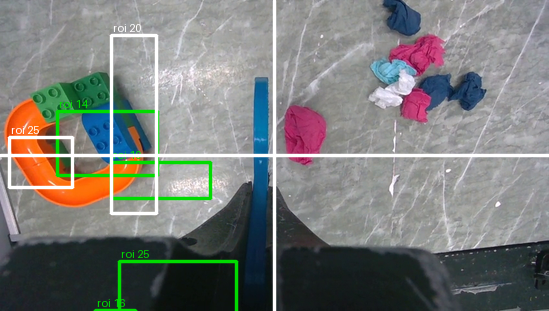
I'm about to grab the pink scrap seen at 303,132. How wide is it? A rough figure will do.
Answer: 2 in
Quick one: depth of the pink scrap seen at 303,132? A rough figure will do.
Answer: 13 in
